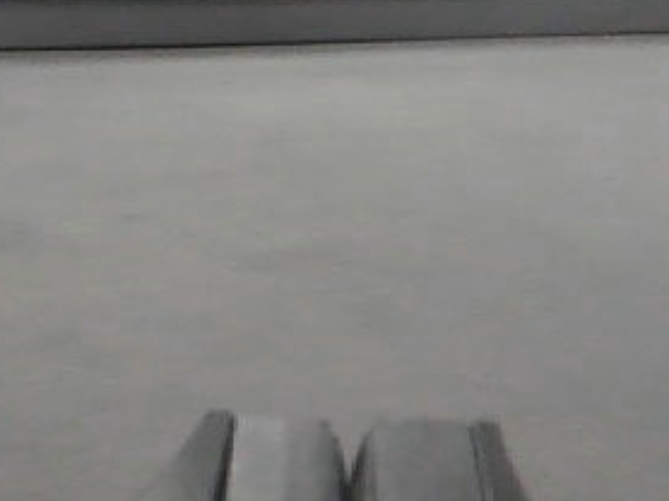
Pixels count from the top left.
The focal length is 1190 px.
Prompt: I want to know how far the spot at pixel (241, 83) is from the camera. Report lengths in cm.
Response: 81.6 cm

Prompt: Distance of the spot at pixel (629, 417) from the lens? Report lengths in cm.
Response: 41.8 cm

Prompt: Can you tell if the spot at pixel (152, 357) is more than 80 cm away from the camera?
Response: No

Prompt: Looking at this photo, what's the depth of the spot at pixel (54, 258)? Report lengths in cm.
Response: 53.4 cm

Prompt: Is the spot at pixel (410, 112) more in the foreground than the spot at pixel (342, 369)?
Response: No

